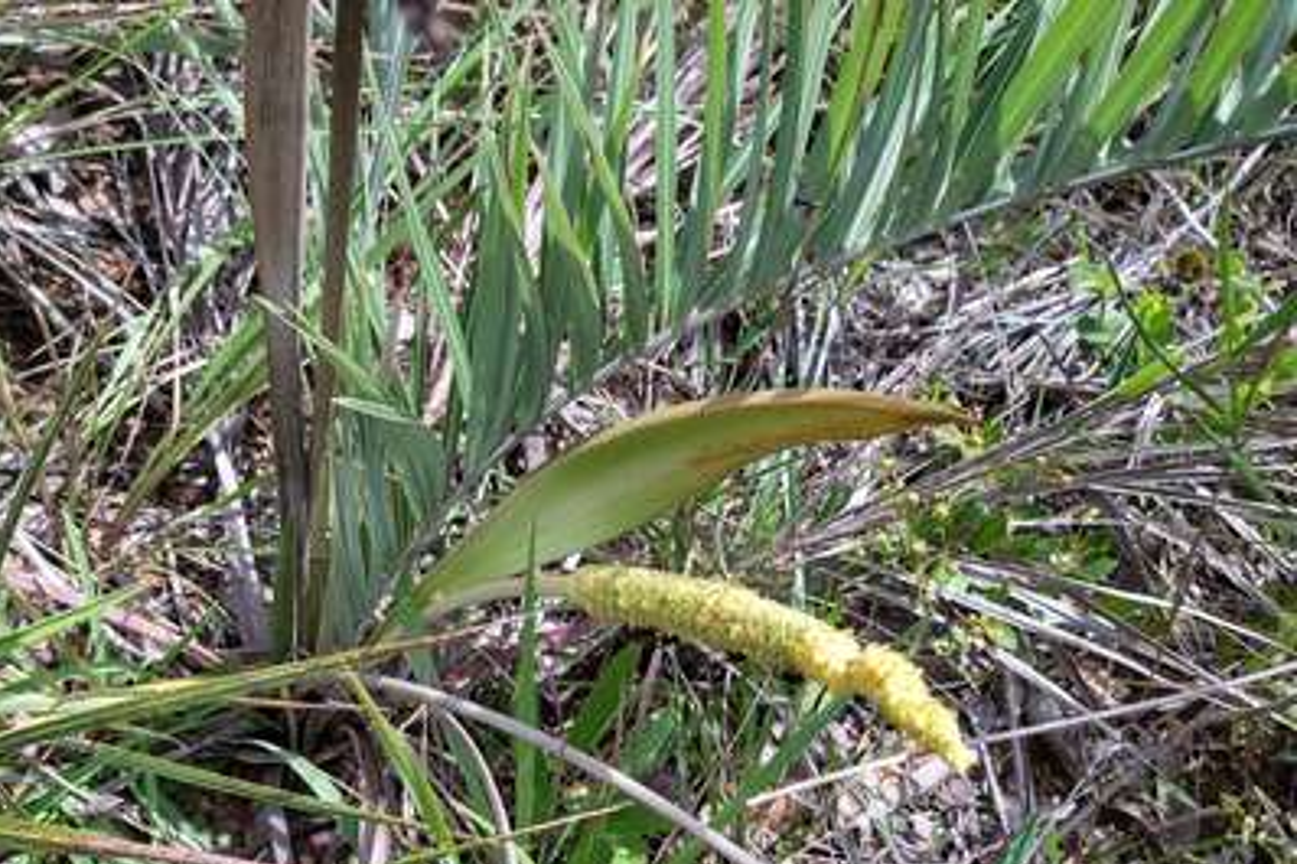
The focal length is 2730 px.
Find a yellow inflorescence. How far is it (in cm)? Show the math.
Location: (770, 643)
Opposite edges: (575, 572), (972, 754)
Apparent span = sqrt((972 - 575)^2 + (754 - 572)^2) = 437 px
Physical span: about 12.4 cm
Depth = focal length * physical span / apparent span = 2730 * 12.4 / 437 = 77.5 cm
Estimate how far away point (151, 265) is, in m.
1.123
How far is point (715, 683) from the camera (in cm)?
104.5
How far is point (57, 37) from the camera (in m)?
1.112
